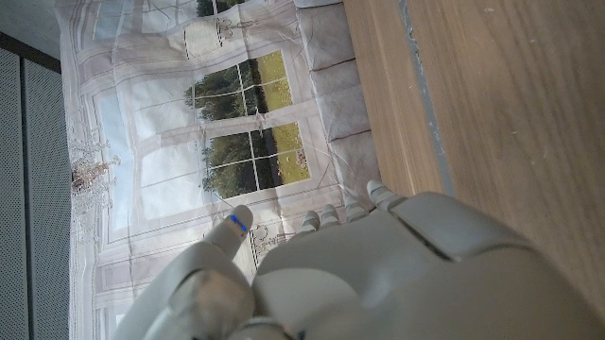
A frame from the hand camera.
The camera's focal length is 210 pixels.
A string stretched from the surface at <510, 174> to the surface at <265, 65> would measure 55.8 centimetres.
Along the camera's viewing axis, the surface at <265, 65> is 57.4 centimetres out.
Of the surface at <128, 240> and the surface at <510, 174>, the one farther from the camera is the surface at <128, 240>.
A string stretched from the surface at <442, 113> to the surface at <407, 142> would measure 10.0 centimetres.
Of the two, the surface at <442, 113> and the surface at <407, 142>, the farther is the surface at <407, 142>.
